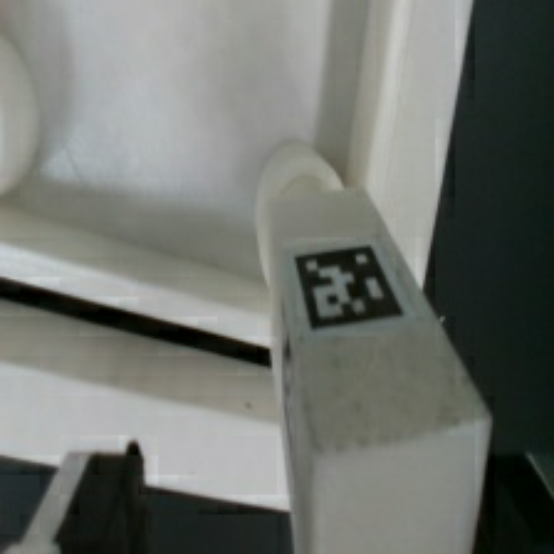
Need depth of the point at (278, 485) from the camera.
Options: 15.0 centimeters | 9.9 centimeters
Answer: 15.0 centimeters
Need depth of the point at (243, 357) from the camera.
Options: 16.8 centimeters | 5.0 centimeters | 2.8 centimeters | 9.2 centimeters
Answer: 16.8 centimeters
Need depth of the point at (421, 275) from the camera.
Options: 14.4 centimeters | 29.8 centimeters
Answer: 14.4 centimeters
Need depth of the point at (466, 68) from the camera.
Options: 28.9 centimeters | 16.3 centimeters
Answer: 16.3 centimeters
